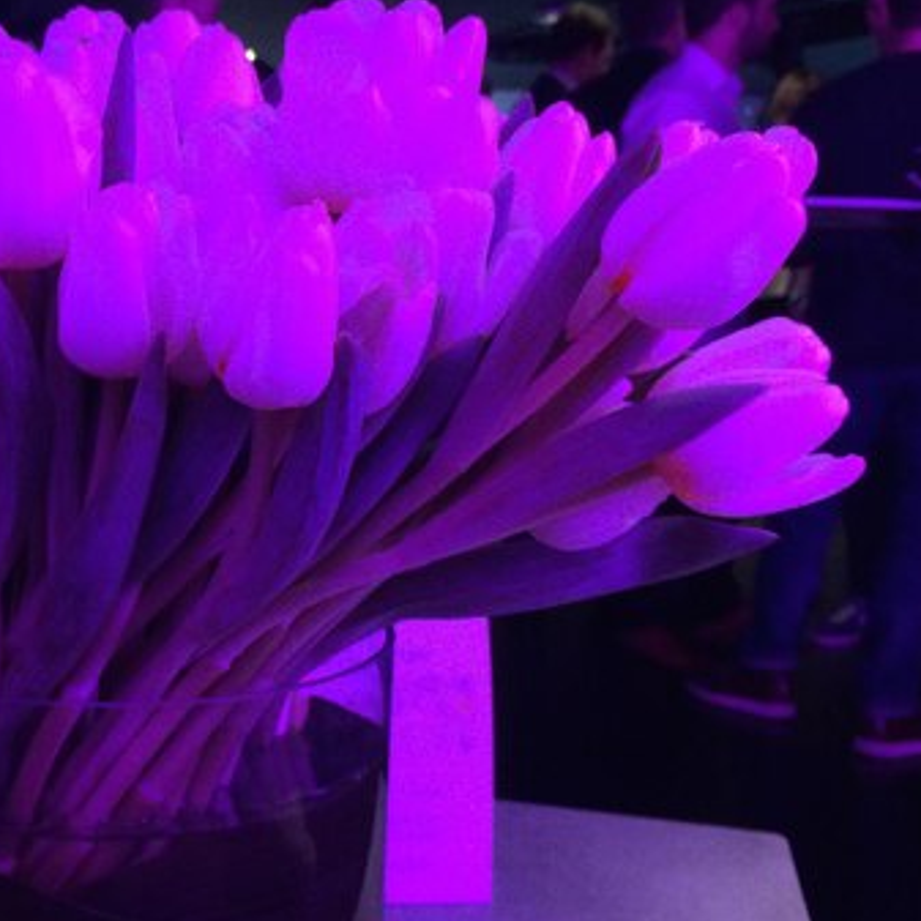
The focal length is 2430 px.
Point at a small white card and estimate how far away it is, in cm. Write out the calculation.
Position in the image: (441, 766)
Endpoints: (438, 903), (444, 621)
Size in pixels = sqrt((444 - 438)^2 + (903 - 621)^2) = 282 px
Real size: about 13.6 cm
Depth = focal length * real size / size in pixels = 2430 * 13.6 / 282 = 117.2 cm
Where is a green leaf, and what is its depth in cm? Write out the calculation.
Position in the image: (547, 572)
Endpoints: (318, 649), (766, 534)
Size in pixels = sqrt((766 - 318)^2 + (649 - 534)^2) = 463 px
Real size: about 16.2 cm
Depth = focal length * real size / size in pixels = 2430 * 16.2 / 463 = 85.0 cm
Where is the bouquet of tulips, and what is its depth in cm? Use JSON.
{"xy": [146, 359], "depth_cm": 78.7}
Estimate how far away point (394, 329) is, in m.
0.788
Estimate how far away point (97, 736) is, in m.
0.830
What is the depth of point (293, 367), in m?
0.762
